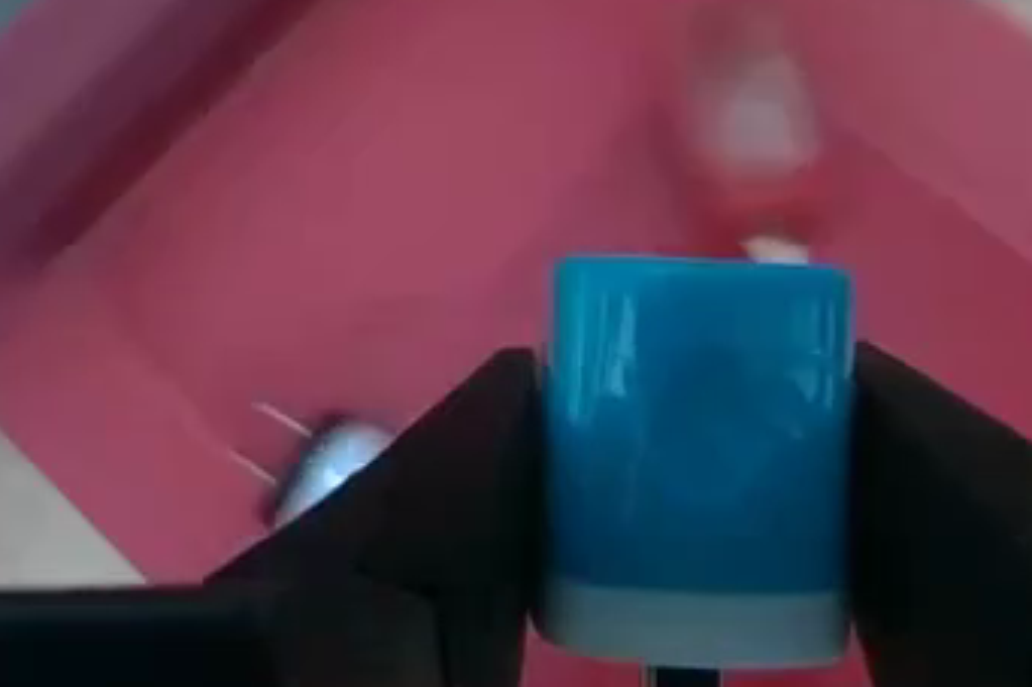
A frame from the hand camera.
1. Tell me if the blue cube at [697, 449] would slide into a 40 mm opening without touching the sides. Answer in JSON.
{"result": true}
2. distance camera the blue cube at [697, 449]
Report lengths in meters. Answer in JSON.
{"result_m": 0.082}
